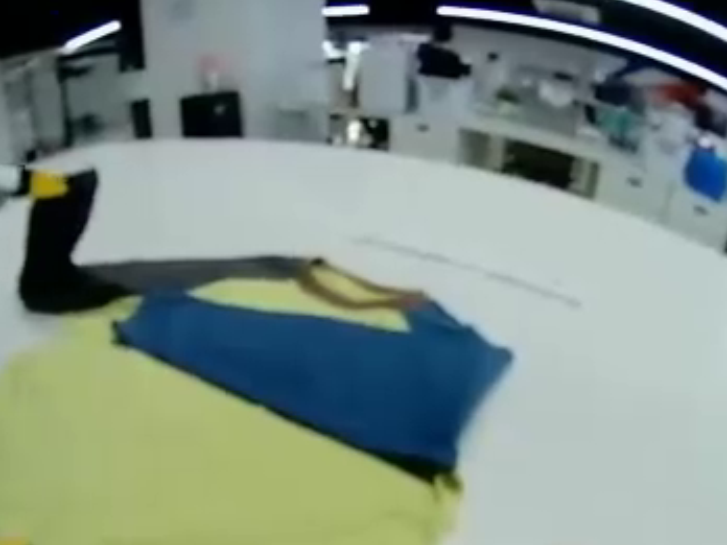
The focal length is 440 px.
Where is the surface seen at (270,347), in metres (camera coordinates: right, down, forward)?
(-0.070, 0.057, 0.322)

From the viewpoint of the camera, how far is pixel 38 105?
411.0cm

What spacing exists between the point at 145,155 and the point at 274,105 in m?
1.847

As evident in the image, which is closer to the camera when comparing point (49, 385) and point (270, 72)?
point (49, 385)

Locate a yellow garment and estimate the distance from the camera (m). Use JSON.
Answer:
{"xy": [197, 527], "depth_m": 0.184}

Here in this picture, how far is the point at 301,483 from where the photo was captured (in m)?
0.216

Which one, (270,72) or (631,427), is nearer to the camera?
(631,427)

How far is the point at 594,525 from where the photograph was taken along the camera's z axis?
0.199 metres

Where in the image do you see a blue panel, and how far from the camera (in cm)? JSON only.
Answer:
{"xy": [322, 368], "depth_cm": 31.2}

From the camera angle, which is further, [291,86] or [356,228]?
[291,86]

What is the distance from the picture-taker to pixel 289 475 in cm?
22.0

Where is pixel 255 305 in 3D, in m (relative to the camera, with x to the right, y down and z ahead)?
(-0.097, 0.030, 0.387)

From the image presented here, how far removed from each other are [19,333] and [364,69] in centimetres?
247.6

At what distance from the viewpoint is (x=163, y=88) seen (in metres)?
2.845

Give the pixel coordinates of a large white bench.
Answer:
(677,401)

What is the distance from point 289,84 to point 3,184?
2.870m

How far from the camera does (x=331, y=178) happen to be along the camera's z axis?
33.66 inches

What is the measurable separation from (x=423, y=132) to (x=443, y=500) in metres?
2.364

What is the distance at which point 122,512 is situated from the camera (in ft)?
0.604

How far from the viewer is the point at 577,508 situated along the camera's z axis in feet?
0.691
